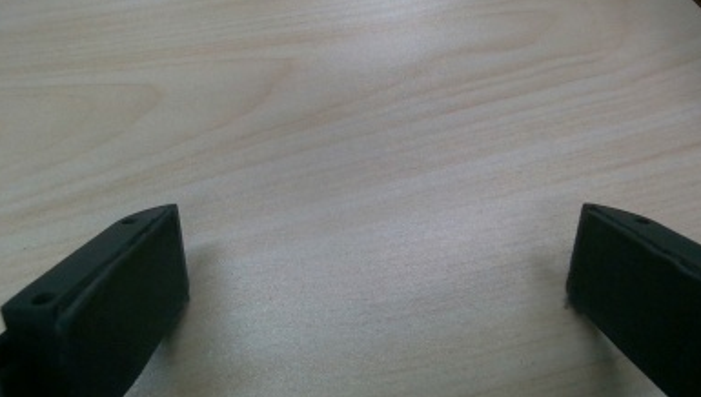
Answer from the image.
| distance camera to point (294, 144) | 121 millimeters |
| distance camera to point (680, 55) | 142 millimeters |
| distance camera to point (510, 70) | 137 millimeters |
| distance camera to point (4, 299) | 97 millimeters |
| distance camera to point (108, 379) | 60 millimeters |
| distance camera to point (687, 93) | 135 millimeters |
